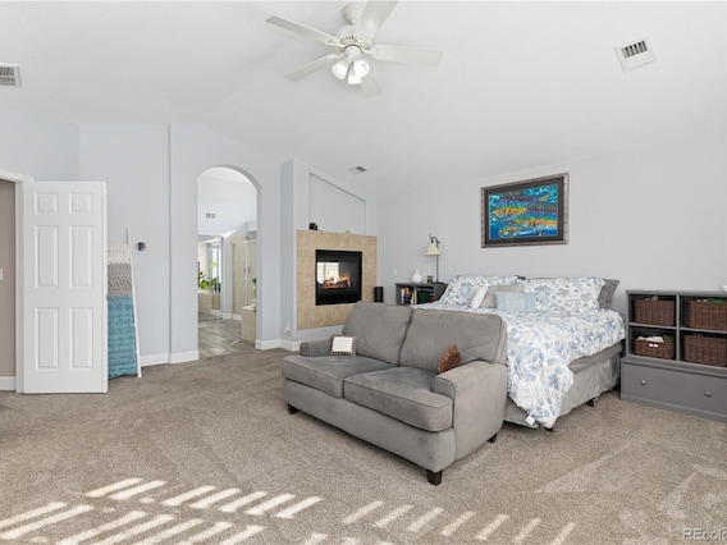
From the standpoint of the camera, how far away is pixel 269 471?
97.0 inches

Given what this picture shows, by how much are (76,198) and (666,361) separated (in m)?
5.71

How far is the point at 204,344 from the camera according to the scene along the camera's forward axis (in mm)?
6553

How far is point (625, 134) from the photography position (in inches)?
163

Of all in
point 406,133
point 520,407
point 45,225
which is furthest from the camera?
point 406,133

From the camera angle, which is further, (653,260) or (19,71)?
(653,260)

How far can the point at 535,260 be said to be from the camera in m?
5.15

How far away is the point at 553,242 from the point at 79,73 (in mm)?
5173

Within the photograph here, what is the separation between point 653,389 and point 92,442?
455 centimetres

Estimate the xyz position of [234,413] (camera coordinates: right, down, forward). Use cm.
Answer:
(-108, 119, 344)

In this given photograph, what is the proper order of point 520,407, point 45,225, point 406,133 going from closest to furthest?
point 520,407 → point 45,225 → point 406,133

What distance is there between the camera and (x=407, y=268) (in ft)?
22.0

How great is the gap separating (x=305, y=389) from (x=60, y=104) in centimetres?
384

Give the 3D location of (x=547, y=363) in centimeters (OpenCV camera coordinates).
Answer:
(132, 66, 301)

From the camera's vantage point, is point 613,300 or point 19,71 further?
point 613,300

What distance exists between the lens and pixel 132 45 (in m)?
3.31

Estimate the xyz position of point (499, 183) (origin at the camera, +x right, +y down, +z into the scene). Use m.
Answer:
(1.78, -1.16, 5.44)

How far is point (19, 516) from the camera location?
6.55ft

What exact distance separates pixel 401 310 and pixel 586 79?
2.45 metres

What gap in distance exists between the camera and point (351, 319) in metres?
3.87

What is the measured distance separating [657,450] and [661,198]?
259 cm

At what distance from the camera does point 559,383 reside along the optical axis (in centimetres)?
299

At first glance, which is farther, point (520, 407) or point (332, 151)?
point (332, 151)
